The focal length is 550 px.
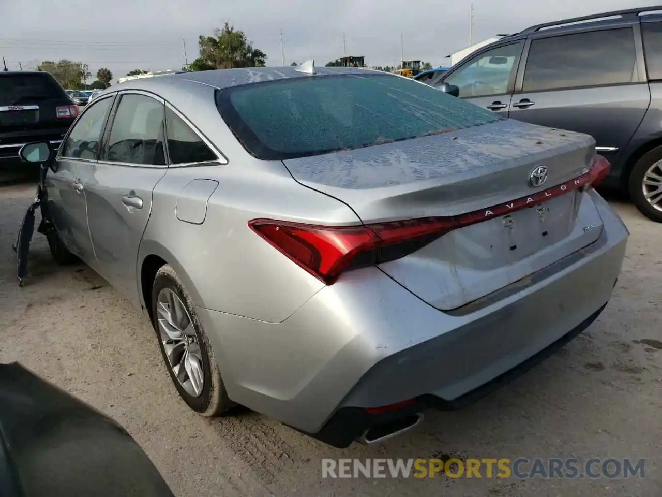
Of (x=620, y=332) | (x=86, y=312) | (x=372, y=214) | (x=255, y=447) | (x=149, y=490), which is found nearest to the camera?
(x=149, y=490)

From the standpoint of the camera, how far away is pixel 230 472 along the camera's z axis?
225 cm

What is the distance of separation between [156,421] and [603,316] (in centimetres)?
256

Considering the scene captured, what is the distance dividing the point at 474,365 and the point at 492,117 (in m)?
1.47

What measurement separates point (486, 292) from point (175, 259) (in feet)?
4.16

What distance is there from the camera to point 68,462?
3.55 feet

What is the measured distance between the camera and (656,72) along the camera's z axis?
4949 mm

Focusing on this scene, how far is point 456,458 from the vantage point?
88.7 inches

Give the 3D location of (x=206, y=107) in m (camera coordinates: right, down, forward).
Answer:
(-0.55, -0.62, 2.44)

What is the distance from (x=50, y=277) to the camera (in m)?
4.63

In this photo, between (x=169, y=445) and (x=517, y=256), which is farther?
(x=169, y=445)

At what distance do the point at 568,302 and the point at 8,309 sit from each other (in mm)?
3740

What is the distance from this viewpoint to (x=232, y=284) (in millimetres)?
1994

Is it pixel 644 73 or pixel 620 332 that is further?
pixel 644 73

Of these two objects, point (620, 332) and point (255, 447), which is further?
point (620, 332)

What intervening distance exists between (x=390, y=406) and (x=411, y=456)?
2.15ft

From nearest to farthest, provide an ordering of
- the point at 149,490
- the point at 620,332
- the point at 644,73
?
1. the point at 149,490
2. the point at 620,332
3. the point at 644,73

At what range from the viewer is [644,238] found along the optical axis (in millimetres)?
4586

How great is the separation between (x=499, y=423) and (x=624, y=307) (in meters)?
1.45

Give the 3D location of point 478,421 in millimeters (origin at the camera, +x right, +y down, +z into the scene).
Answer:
(654, 767, 2463)

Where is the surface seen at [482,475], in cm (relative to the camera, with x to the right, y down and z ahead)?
(59, 88, 215)

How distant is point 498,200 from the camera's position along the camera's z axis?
1.91 meters

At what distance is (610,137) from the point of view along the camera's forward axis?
5129mm
